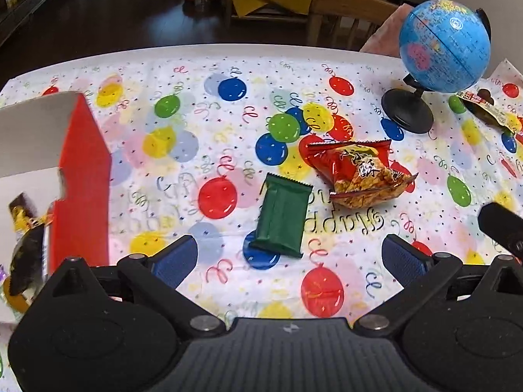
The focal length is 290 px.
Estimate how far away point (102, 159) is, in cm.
26.5
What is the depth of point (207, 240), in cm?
27.2
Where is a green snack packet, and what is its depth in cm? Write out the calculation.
Position in the image: (282, 216)
Edge pixels: (260, 210), (305, 221)
Size in the image = sqrt((305 - 260)^2 + (221 - 210)^2) = 46 px
Physical size ≈ 4.8 cm
Distance = focal length * physical size / size in the image = 290 * 4.8 / 46 = 30.3 cm
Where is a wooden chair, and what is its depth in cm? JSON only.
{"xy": [347, 12], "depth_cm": 71.1}
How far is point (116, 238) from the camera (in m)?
0.25
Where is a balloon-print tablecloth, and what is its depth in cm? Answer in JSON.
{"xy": [201, 128], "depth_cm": 35.1}
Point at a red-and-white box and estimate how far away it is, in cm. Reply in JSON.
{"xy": [81, 182], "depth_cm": 20.5}
